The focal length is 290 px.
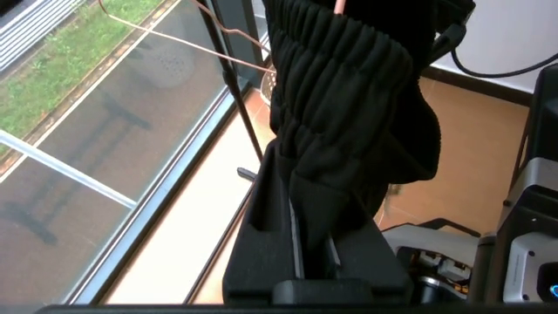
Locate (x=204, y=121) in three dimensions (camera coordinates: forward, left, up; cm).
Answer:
(154.4, 39.1, 19.7)

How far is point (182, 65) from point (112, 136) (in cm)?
44.9

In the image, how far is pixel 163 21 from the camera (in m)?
1.11

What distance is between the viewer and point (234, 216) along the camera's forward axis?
1.34 m

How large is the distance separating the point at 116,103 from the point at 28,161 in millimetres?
329

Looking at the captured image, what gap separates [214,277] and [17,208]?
732mm

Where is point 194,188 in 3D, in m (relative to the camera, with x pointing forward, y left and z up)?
(1.429, 0.410, -0.153)

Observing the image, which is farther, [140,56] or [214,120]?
[214,120]

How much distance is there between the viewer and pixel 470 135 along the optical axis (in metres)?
1.39

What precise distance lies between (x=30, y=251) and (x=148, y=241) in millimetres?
439

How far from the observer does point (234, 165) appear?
4.860 feet

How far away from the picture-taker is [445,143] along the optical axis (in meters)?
1.38

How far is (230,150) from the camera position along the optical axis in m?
1.53

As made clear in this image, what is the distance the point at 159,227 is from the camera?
4.412ft

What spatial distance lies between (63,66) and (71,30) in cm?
10.9

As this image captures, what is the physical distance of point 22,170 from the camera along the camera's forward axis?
0.84 meters

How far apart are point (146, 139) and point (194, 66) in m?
0.42

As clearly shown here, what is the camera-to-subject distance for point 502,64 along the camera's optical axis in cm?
138.5

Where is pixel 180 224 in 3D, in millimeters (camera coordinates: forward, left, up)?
(1346, 457, -313)
